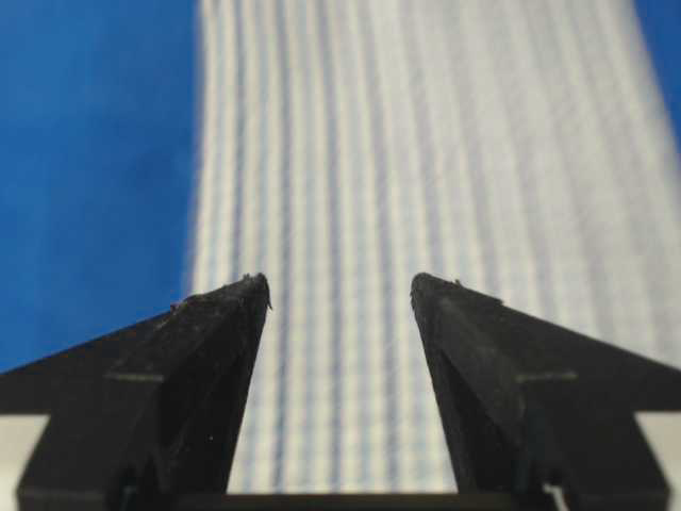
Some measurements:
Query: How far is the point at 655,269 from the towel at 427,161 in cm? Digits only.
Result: 14.3
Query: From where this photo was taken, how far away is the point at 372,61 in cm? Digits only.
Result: 45.5
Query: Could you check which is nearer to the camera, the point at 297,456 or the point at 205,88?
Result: point at 297,456
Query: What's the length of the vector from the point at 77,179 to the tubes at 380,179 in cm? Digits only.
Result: not in this picture
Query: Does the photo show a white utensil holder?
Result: no
